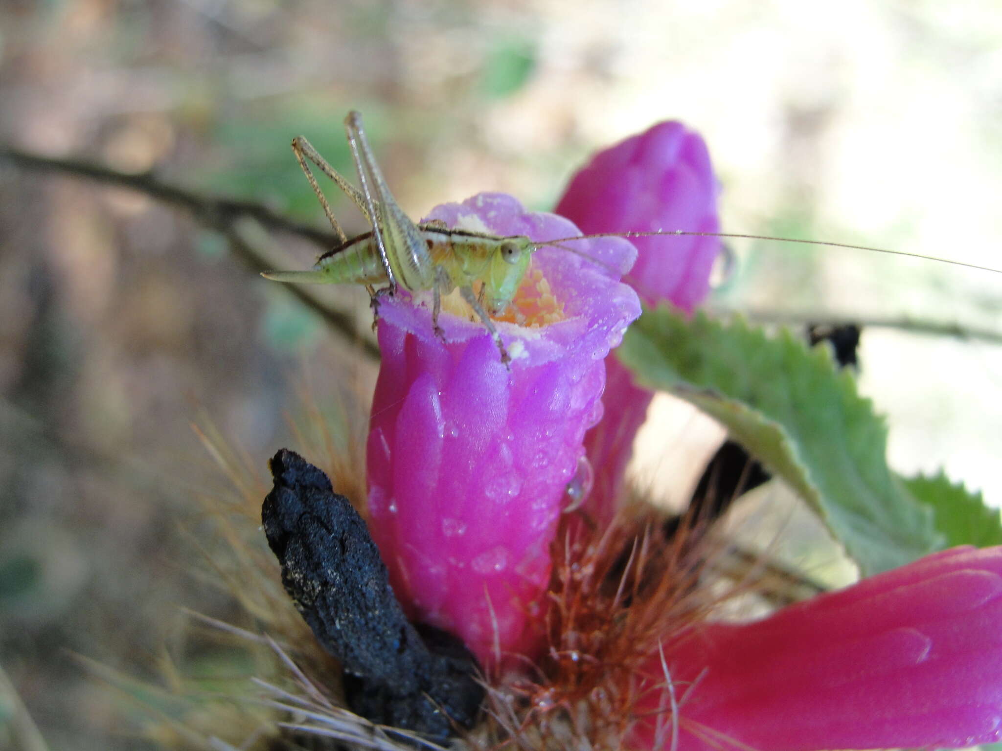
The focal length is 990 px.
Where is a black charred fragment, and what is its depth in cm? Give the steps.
Location: (364, 609)
Endpoints: (269, 463), (450, 735)
Size in pixels = √((450 − 269)² + (735 − 463)²) = 327 px
Physical size ≈ 1.7 cm
Depth = focal length × physical size / size in pixels = 990 × 1.7 / 327 = 5.1 cm
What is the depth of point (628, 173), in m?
0.07
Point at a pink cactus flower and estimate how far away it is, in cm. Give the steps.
Location: (491, 433)
Endpoints: (443, 626), (547, 217)
Size in pixels = √((547 − 443)² + (626 − 217)²) = 422 px
Physical size ≈ 2.2 cm
Depth = focal length × physical size / size in pixels = 990 × 2.2 / 422 = 5.2 cm
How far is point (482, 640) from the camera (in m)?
0.06
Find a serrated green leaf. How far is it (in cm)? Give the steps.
Location: (790, 425)
Endpoints: (646, 310), (935, 548)
Size in pixels = √((935 − 646)² + (548 − 310)²) = 374 px
Physical size ≈ 2.5 cm
Depth = focal length × physical size / size in pixels = 990 × 2.5 / 374 = 6.6 cm
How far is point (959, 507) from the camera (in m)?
0.07
